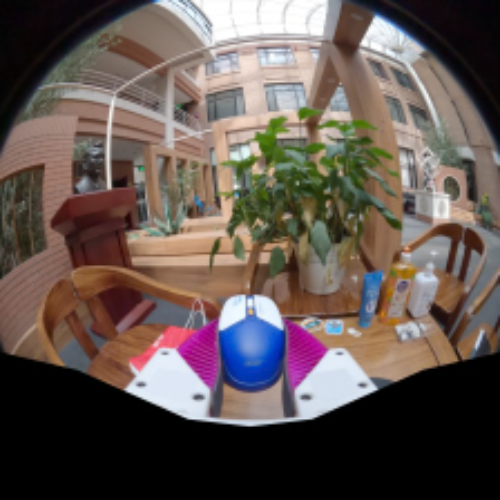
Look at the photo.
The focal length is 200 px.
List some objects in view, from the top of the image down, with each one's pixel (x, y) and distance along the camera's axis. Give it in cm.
1. wooden podium: [92, 226], 100.6 cm
2. orange soap bottle: [400, 275], 37.1 cm
3. blue tube: [371, 291], 40.9 cm
4. blue sticker: [333, 327], 46.6 cm
5. red paper bag: [170, 338], 65.1 cm

